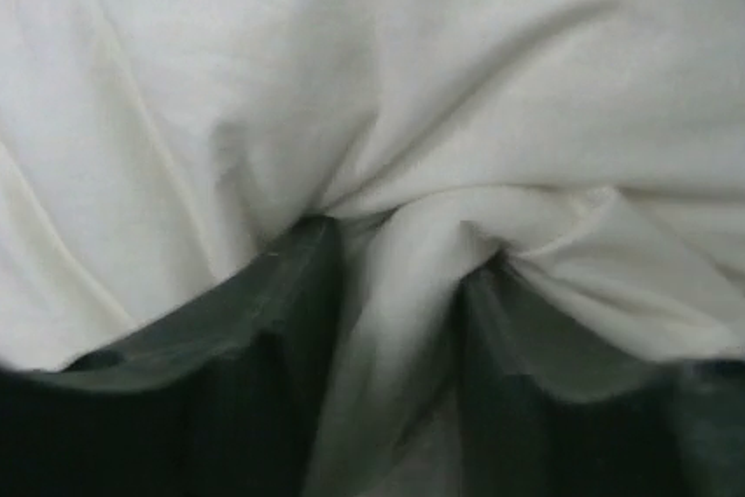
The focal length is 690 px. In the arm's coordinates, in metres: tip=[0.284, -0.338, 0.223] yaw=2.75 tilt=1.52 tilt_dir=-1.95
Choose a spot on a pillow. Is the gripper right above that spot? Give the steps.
Pillow: pixel (422, 28)
Where the gripper would land: (390, 231)
Offset right in the image ≈ 0.021 m
Offset up in the image ≈ 0.009 m
Image right, in the arm's axes = (cos(yaw), sin(yaw)) = (cos(2.75), sin(2.75)) = (-0.924, 0.382)
Image up, in the arm's axes = (-sin(yaw), cos(yaw)) = (-0.382, -0.924)
Move = offset right × image right + offset up × image up = 0.021 × (-0.924, 0.382) + 0.009 × (-0.382, -0.924) = (-0.023, 0.000) m
Goal = tip + move = (0.284, -0.338) + (-0.023, 0.000) = (0.261, -0.338) m
Length of the move = √((-0.023)² + 0.000²) = 0.023 m
Lined up (within 0.02 m)? 0.023 ≥ 0.02, so no
